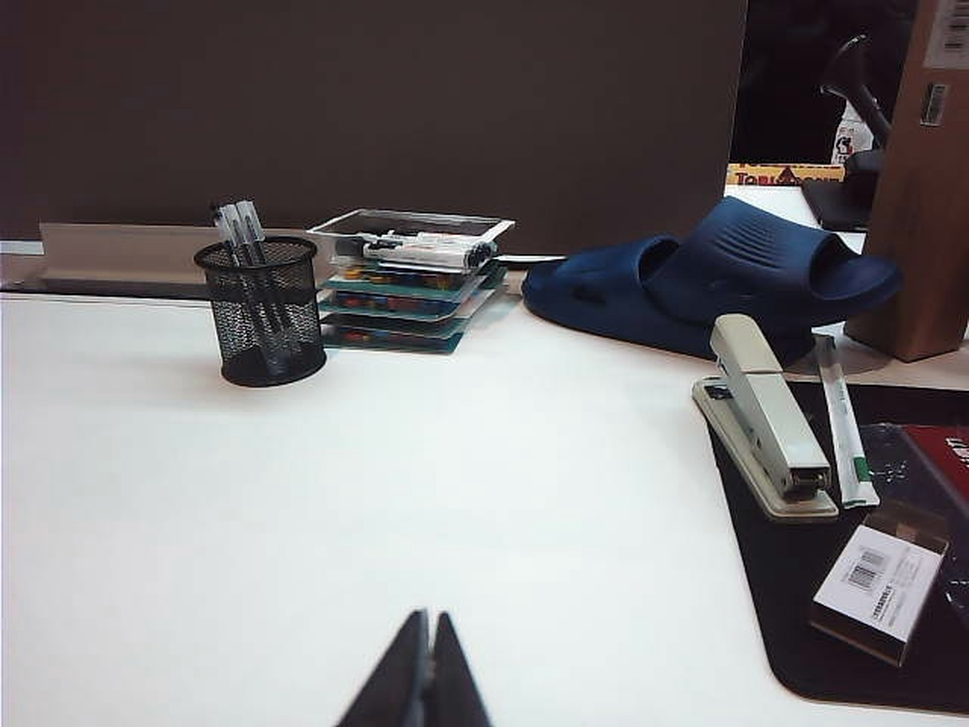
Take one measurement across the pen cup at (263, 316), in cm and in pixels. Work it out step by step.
Real size ~ 9.6 cm
Endpoints: (256, 264), (273, 384)
Apparent size = sqrt((273 - 256)**2 + (384 - 264)**2) = 121 px
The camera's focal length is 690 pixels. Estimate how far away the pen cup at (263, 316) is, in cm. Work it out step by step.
Distance = focal length * real size / apparent size = 690 * 9.6 / 121 = 54.7 cm
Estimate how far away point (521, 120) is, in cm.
71.7
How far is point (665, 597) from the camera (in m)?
0.332
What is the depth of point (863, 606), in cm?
29.9
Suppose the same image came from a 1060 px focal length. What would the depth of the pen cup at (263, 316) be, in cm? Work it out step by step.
Distance = focal length * real size / apparent size = 1060 * 9.6 / 121 = 84.1 cm
